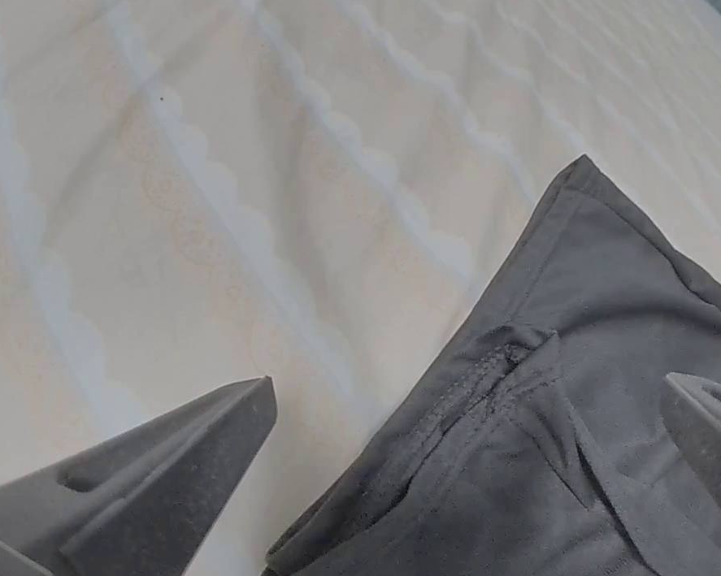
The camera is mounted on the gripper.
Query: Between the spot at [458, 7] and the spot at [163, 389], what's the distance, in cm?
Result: 33.3 cm.
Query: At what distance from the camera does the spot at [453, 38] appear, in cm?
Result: 26.8 cm.
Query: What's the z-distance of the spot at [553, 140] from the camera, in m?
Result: 0.254 m.
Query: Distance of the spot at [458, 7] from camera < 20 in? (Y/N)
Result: Y.
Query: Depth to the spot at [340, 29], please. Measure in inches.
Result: 9.6 in.
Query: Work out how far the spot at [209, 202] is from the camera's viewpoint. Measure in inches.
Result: 7.0 in.
